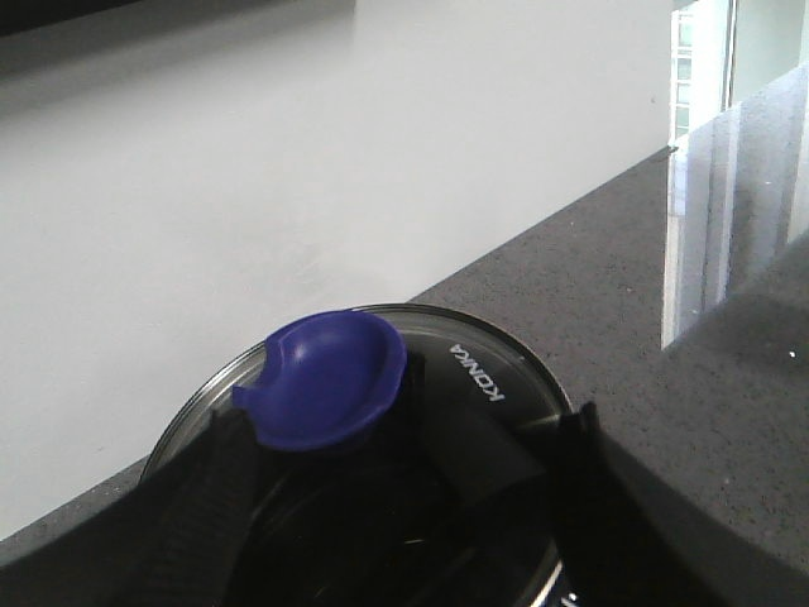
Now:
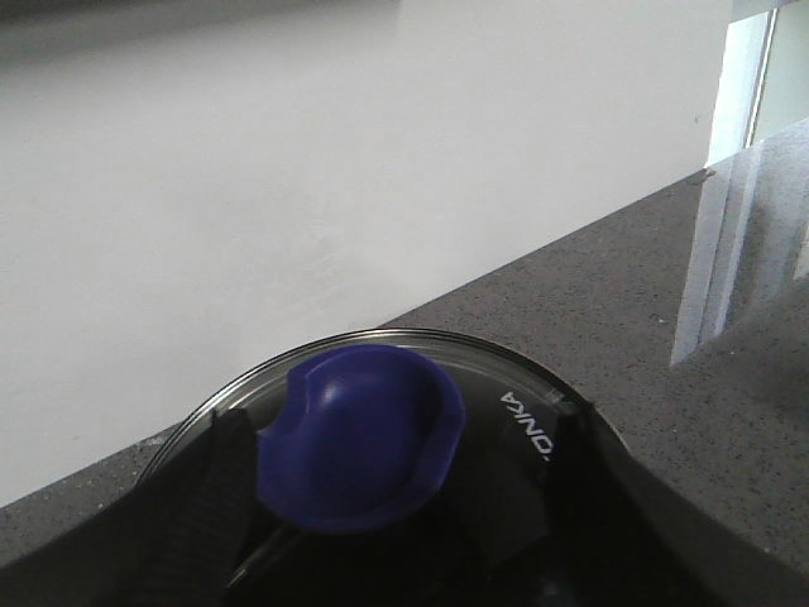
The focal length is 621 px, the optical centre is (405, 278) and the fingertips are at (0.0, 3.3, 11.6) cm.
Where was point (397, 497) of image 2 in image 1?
[352, 414]
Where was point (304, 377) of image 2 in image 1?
[278, 341]
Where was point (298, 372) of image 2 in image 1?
[273, 338]
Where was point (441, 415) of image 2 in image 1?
[388, 356]
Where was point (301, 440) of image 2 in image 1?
[280, 390]
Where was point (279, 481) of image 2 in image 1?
[267, 423]
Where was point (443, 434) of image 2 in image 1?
[390, 369]
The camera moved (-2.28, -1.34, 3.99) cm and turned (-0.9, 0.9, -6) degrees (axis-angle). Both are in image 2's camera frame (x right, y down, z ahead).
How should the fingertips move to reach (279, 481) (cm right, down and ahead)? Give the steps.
Match in image 1: (267, 423)
Lens distortion: small
Corrected for the turn = (267, 423) rotated by (0.9, -0.9, 6) degrees = (243, 398)
Shift in y = 398 − 481 = -83 px
Pixels from centre = 398 − 278 = 120 px
Depth = (focal length × move down − pixels from centre × move ahead) ÷ shift = (621 × (-1.34) − 120 × 3.99) ÷ (-83) = (-832.14 − 478.8) ÷ (-83) = -1310.94 ÷ (-83) = 15.8 cm
Right of the camera = (x − centre x) × depth ÷ focal length = (279 − 405) × 15.8 ÷ 621 = -3.2 cm
Down from the camera = (y − centre y) × depth ÷ focal length = (481 − 278) × 15.8 ÷ 621 = 5.2 cm
Offset = (right, down, depth) − fingertips = (-3.2, 5.2, 15.8) − (0.0, 3.3, 11.6) = (-3.2, 1.9, 4.2) cm
Between the fingers? no
